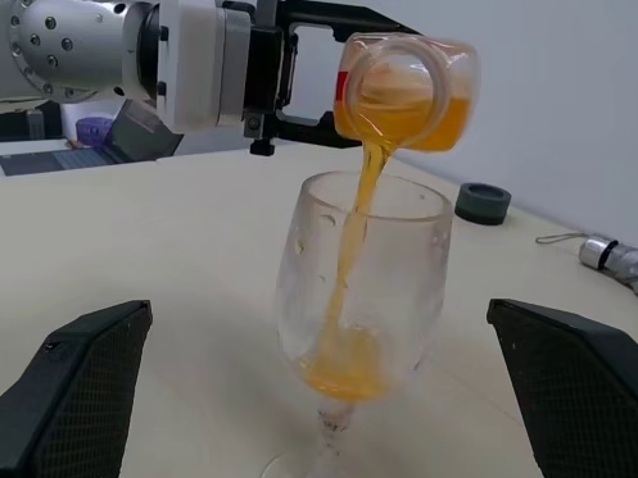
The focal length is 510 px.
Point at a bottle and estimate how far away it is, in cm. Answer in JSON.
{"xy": [406, 87], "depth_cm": 19.2}
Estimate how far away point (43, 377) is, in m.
0.068
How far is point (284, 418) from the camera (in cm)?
31.9
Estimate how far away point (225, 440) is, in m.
0.299
